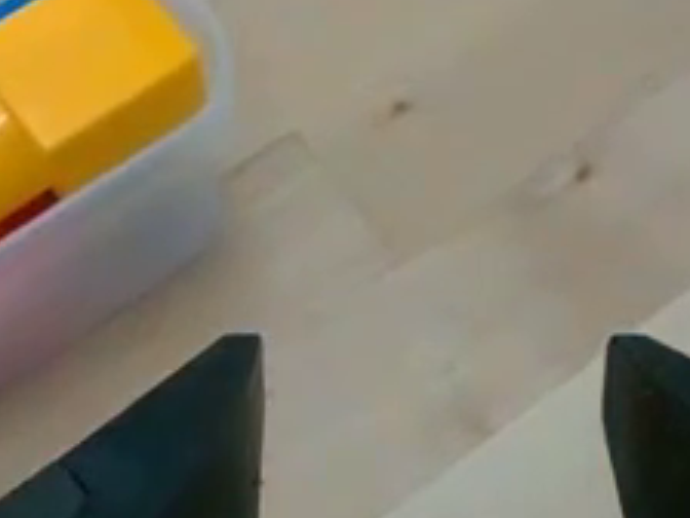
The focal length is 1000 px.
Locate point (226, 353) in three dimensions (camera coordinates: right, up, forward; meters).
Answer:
(-0.012, -0.009, 0.100)

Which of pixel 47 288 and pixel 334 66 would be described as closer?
pixel 47 288

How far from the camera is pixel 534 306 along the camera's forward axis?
0.806ft

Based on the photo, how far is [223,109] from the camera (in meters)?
0.197

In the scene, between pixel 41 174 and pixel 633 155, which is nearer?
pixel 41 174

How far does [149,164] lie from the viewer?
18.9 centimetres

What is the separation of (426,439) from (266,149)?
0.282 feet

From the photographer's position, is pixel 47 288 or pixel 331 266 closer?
pixel 47 288

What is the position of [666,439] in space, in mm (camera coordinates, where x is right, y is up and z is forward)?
(28, -16, 88)

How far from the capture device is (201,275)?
0.247 meters

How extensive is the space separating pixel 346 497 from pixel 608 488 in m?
0.059

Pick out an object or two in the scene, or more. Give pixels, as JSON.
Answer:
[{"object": "clear tray", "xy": [127, 192]}]

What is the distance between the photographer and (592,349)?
0.793 feet

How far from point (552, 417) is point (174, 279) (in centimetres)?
9.7

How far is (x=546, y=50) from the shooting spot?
0.908ft

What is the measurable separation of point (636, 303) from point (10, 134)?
0.151 meters

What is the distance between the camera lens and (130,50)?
198mm

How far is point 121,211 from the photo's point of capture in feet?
0.644
